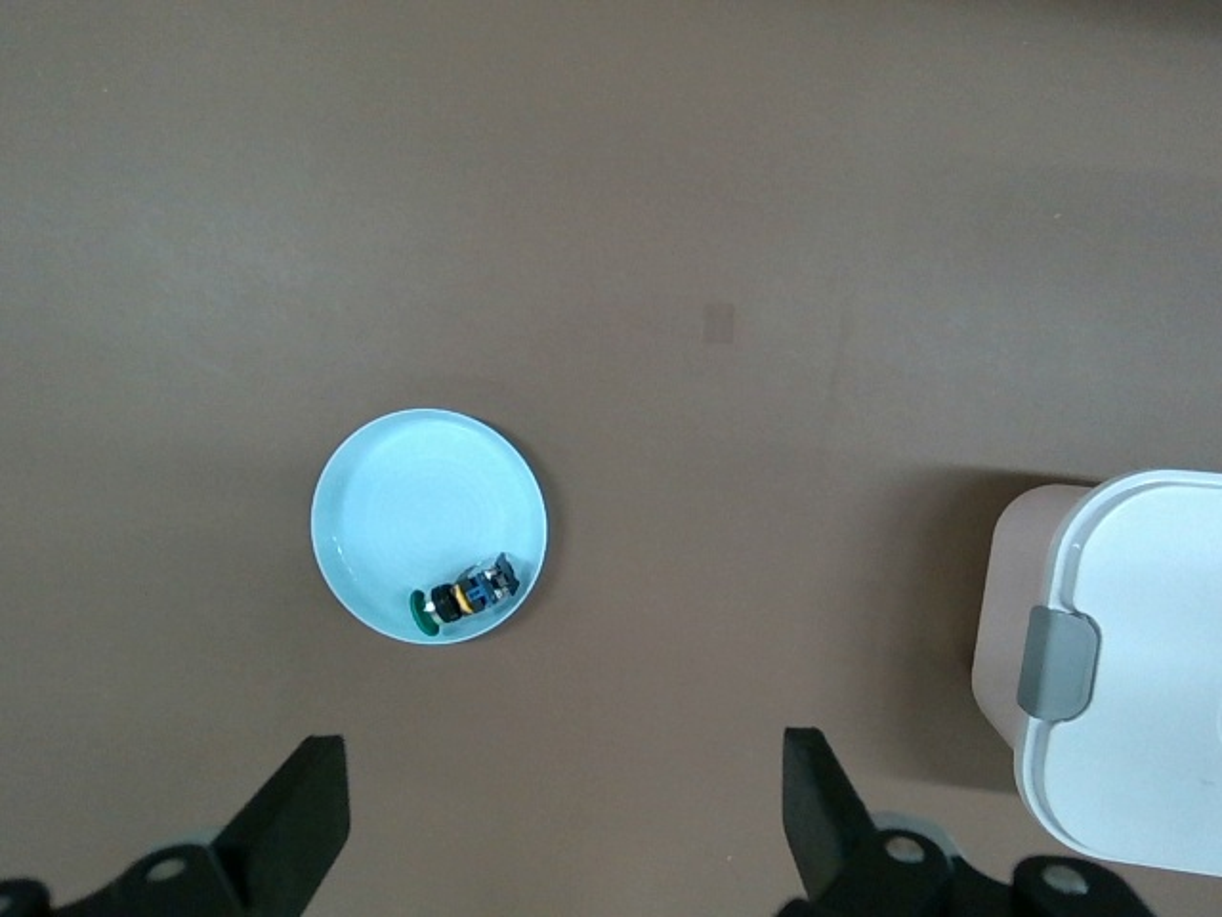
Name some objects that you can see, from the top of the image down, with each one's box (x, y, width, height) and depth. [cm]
light blue plate: [311, 409, 237, 235], 58.5 cm
white plastic container: [974, 470, 248, 405], 42.3 cm
small toy figure: [409, 552, 110, 84], 55.6 cm

